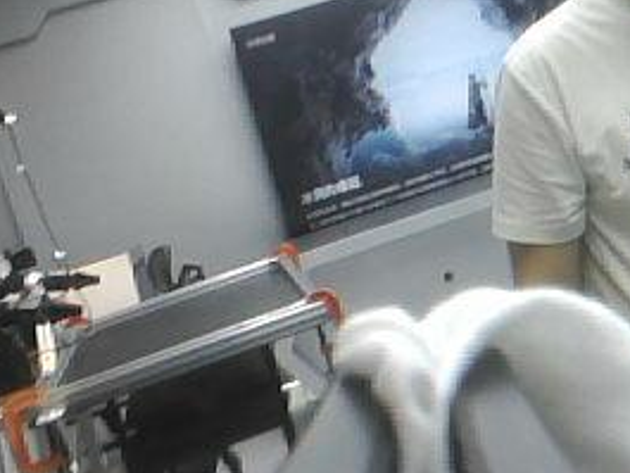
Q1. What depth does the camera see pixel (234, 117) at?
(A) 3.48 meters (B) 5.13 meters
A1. (B) 5.13 meters

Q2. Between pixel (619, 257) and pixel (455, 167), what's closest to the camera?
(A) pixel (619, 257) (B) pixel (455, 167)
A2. (A) pixel (619, 257)

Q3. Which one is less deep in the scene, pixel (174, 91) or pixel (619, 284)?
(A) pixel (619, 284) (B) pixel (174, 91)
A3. (A) pixel (619, 284)

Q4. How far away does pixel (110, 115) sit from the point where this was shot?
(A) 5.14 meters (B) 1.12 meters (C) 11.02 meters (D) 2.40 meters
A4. (A) 5.14 meters

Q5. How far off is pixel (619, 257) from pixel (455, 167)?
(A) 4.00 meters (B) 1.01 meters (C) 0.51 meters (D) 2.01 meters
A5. (A) 4.00 meters

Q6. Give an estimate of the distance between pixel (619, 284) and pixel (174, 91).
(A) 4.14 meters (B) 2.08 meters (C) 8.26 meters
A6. (A) 4.14 meters

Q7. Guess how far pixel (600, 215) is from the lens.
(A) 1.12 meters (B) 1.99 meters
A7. (A) 1.12 meters

